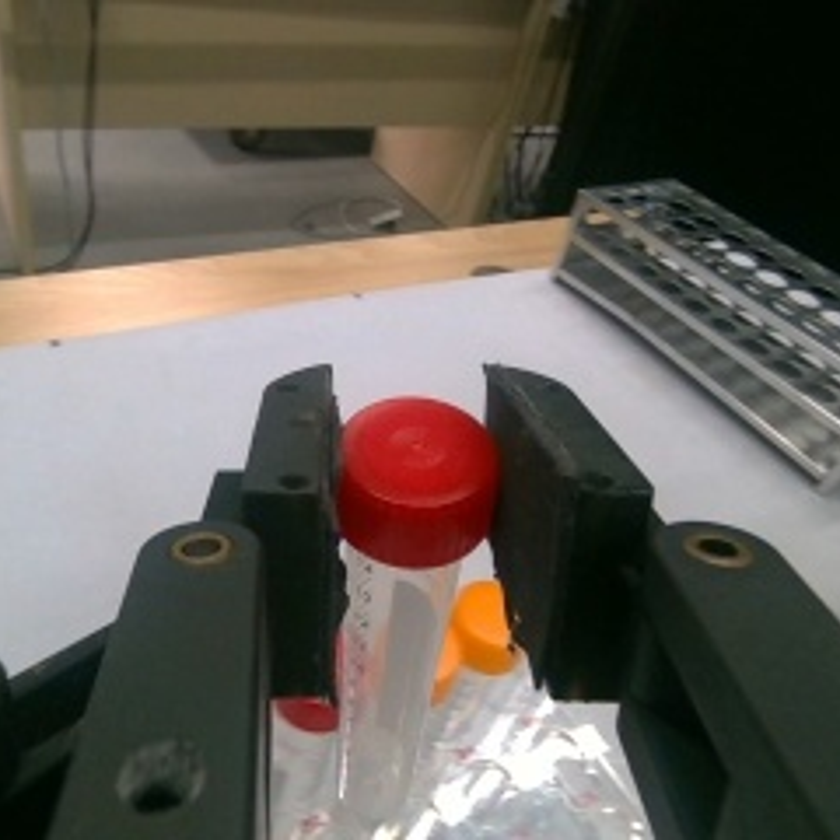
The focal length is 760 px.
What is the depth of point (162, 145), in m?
2.332
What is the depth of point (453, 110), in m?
1.796
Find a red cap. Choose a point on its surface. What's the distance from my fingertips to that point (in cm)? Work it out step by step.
Where the fingertips would meet: pixel (399, 433), depth ≈ 11.2 cm
Red cap: pixel (418, 484), depth ≈ 9.3 cm
Forward = object depth - fingertip depth = 9.3 - 11.2 = -1.9 cm
Right of the fingertips ≈ 0.1 cm
Down from the fingertips ≈ 0.6 cm
Total distance = √(forward² + right² + down²) = √((-1.9)² + 0.1² + 0.6²) = 2.0 cm
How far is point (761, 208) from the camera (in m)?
1.200
